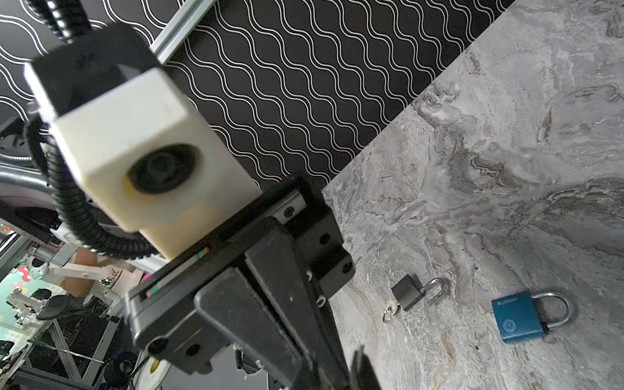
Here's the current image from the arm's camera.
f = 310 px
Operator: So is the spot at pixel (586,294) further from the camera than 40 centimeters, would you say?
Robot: no
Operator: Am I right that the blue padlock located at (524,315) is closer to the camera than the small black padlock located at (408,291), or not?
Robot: yes
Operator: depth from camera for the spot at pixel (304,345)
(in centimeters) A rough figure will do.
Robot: 11
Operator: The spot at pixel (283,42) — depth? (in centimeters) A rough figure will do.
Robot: 60
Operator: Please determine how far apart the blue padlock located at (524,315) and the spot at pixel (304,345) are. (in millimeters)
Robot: 244
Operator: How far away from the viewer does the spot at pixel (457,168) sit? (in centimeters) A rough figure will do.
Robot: 43
